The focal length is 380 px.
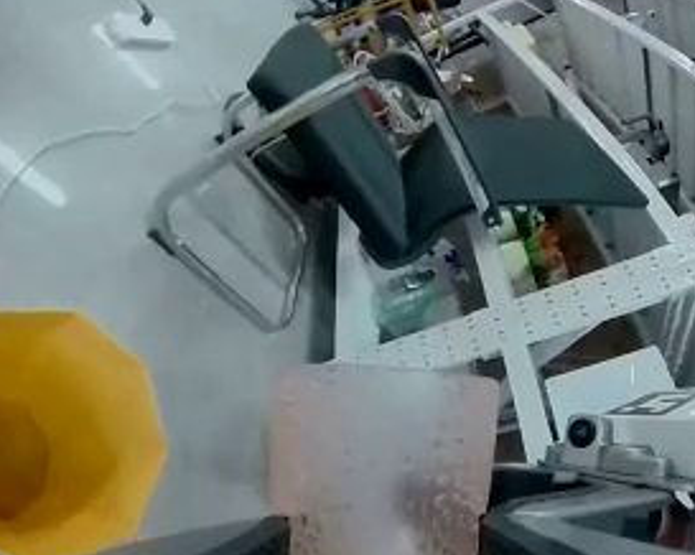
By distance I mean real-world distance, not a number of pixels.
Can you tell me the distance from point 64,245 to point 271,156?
30.59 inches

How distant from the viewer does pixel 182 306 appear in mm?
803

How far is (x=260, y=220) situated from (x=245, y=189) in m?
0.107

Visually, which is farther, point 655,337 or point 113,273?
point 655,337

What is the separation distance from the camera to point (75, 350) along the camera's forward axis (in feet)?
1.173

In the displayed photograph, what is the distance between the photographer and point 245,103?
47.32 inches

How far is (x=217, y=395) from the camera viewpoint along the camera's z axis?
31.00 inches

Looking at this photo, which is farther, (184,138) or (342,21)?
(342,21)

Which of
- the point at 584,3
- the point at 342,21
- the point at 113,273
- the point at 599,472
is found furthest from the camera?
the point at 342,21

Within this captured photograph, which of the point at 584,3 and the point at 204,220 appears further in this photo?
the point at 584,3

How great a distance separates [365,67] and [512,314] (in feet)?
1.839

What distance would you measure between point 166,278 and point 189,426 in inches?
12.23

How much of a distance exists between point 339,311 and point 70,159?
744mm

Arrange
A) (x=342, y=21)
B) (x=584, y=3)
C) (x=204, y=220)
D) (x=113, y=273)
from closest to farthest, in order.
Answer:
(x=113, y=273), (x=204, y=220), (x=584, y=3), (x=342, y=21)

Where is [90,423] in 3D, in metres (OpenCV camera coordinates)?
(-0.315, 0.167, 0.403)

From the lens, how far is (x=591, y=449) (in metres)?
0.169

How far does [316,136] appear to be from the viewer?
62.9cm

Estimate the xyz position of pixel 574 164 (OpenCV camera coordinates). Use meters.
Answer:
(0.501, -0.269, 0.779)

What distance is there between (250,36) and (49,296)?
61.44 inches

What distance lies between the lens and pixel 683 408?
0.491ft

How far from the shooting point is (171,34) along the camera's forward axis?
1071mm

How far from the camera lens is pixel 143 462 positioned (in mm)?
356

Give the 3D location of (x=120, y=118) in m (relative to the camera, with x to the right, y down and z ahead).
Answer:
(-0.525, -0.378, 0.826)
